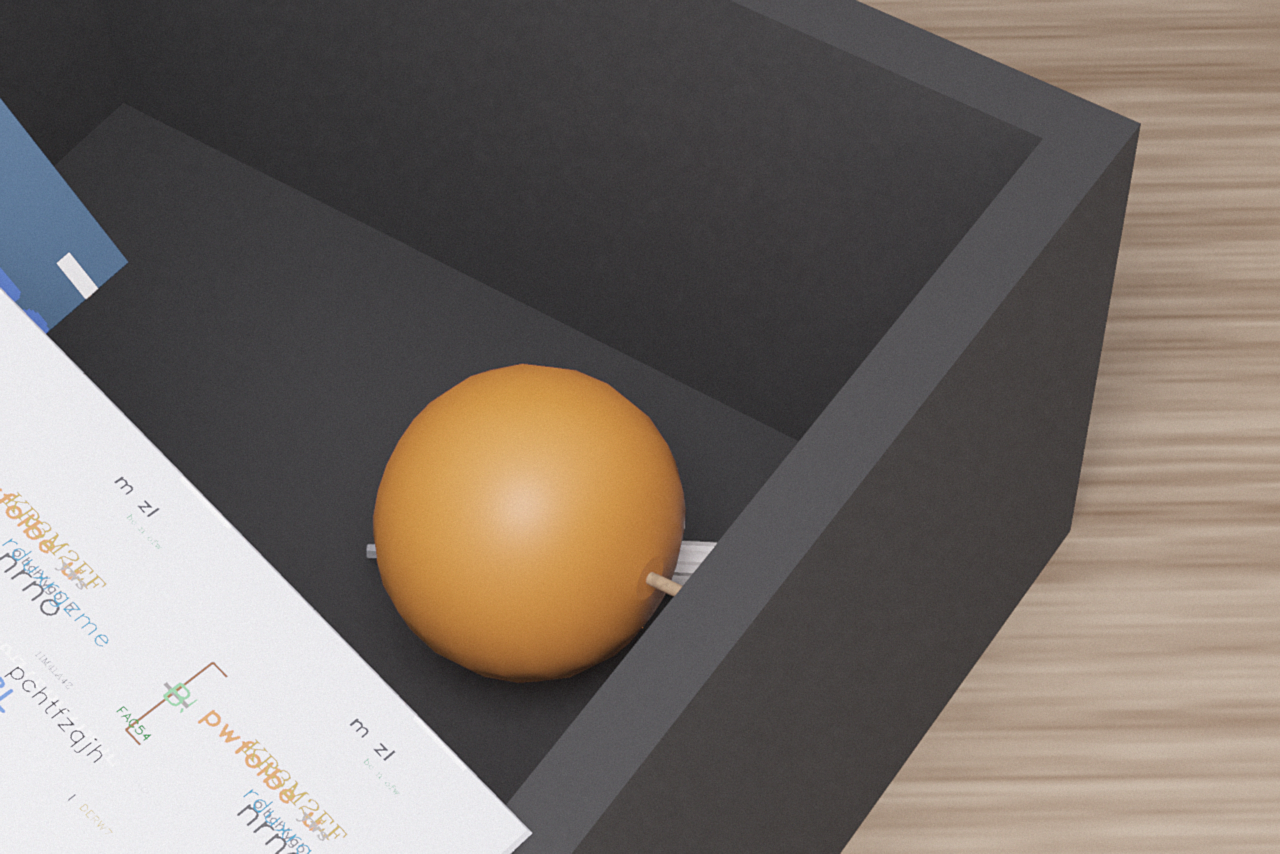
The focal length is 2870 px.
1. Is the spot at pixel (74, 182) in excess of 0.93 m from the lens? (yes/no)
no
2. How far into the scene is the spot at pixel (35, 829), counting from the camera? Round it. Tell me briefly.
Looks like 0.39 m.
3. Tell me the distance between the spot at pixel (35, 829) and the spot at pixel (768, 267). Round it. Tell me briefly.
Estimated: 0.24 m.
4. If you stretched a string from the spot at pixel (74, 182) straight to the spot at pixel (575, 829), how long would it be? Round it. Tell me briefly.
Close to 0.30 m.
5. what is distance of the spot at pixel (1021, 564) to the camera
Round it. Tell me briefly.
Maybe 0.58 m.
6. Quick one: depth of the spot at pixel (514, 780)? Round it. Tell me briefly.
Close to 0.56 m.
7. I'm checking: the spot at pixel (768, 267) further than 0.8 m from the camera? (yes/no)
no
